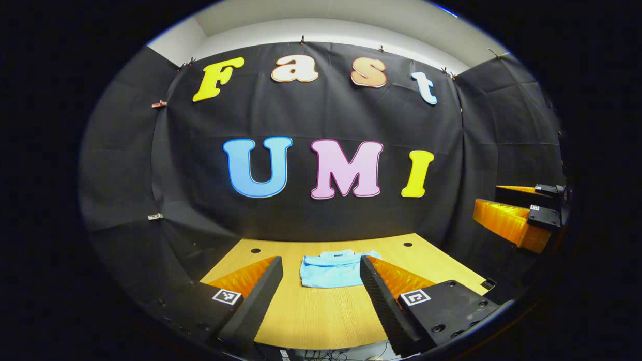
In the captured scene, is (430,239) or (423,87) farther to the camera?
(430,239)

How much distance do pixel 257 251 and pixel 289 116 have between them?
2.617ft

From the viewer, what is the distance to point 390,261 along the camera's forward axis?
66.3 cm

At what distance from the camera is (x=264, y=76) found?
0.654 m

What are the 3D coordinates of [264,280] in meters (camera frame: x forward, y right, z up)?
(0.092, -0.040, -0.079)

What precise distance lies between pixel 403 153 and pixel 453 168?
42.3 cm

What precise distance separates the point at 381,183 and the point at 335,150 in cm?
31.7

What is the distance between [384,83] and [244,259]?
1.271 meters

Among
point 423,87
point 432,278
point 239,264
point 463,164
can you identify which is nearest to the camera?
point 432,278

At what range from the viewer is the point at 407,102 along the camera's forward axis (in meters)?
0.731

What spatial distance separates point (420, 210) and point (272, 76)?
3.989ft

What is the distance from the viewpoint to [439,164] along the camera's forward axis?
0.818 m

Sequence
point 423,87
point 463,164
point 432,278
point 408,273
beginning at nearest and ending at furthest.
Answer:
point 408,273, point 432,278, point 423,87, point 463,164

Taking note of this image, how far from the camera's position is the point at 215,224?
81.2 centimetres

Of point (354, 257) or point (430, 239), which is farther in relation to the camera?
point (430, 239)

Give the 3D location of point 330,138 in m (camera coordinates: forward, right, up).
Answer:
(0.755, 0.045, 0.223)

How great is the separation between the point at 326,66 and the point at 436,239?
1432 millimetres

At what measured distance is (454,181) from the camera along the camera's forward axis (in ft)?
2.749

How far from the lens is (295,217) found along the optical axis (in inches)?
33.17

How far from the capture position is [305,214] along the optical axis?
84.1 cm

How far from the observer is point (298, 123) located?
0.724 meters

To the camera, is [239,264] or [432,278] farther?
[239,264]

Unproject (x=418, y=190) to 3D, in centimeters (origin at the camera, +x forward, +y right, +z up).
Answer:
(85.4, 57.9, -6.1)
